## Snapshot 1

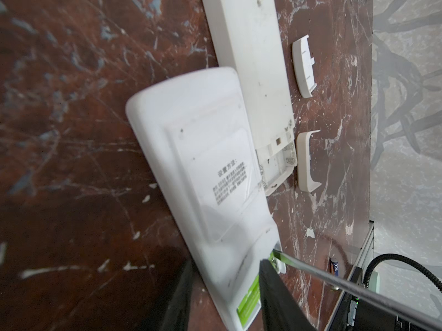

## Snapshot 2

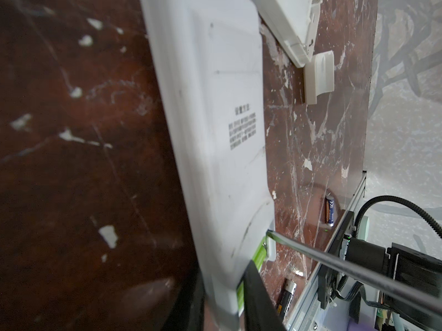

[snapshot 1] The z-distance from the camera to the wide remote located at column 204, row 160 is 3.1 in.
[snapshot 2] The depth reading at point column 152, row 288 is 3.2 in.
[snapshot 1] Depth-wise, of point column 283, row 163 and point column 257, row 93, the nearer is point column 257, row 93.
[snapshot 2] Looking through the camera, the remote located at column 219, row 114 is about 2.9 in away.
